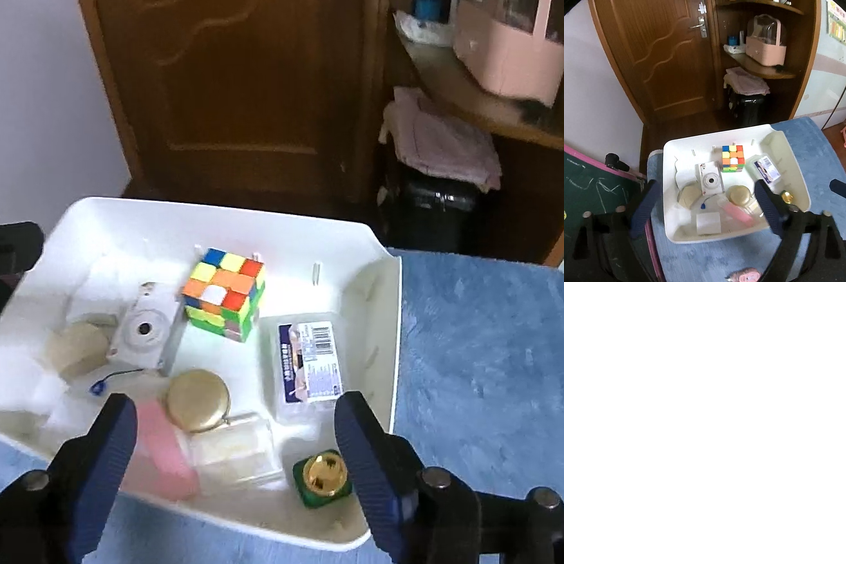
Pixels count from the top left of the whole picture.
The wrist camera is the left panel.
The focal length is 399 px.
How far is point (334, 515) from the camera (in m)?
0.255
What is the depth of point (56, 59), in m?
0.899
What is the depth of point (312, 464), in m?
0.253
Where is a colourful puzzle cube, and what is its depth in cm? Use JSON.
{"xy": [224, 300], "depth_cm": 32.0}
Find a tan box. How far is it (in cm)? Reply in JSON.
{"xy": [80, 348], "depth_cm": 34.4}
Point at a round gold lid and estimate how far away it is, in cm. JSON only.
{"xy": [199, 398], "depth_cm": 31.7}
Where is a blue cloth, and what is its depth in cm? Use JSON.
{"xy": [490, 356], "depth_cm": 31.9}
